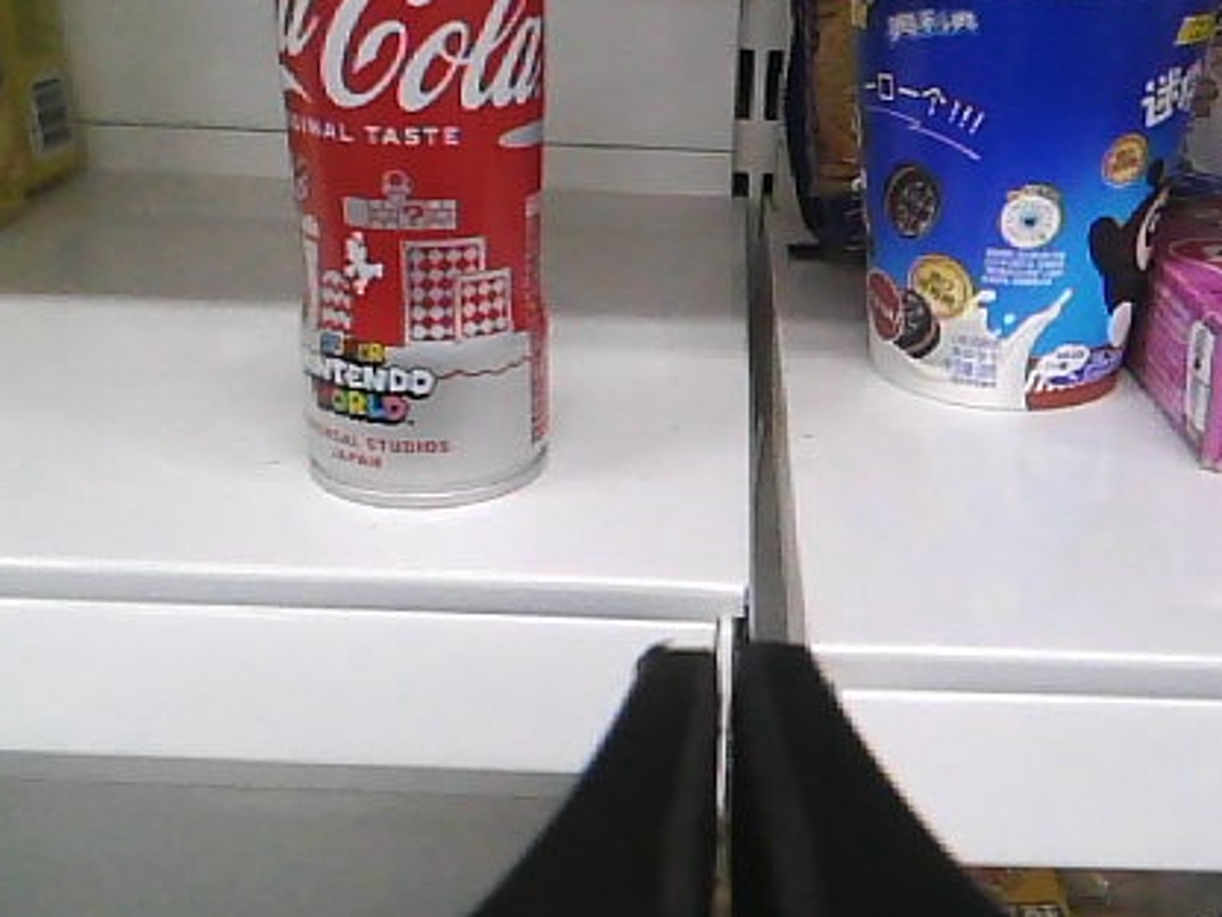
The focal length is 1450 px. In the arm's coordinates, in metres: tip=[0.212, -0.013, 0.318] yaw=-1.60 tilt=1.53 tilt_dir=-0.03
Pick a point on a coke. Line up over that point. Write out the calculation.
Coke: pixel (409, 116)
Spot straight below the gripper: below the picture
Gap right in the picture ~ -0.057 m
Gap up in the picture ~ 0.172 m
Picture right, in the arm's axes = (cos(yaw), sin(yaw)) = (cos(-1.60), sin(-1.60)) = (-0.029, -1.000)
Picture up, in the arm's axes = (-sin(yaw), cos(yaw)) = (1.000, -0.029)
Move = gap right * picture right + gap up * picture up = -0.057 * (-0.029, -1.000) + 0.172 * (1.000, -0.029) = (0.174, 0.052) m
Target = tip + move = (0.212, -0.013) + (0.174, 0.052) = (0.386, 0.039) m
Length of the move = sqrt(0.174**2 + 0.052**2) = 0.182 m
Lined up before moving (within 0.02 m)? 0.182 >= 0.02, so no
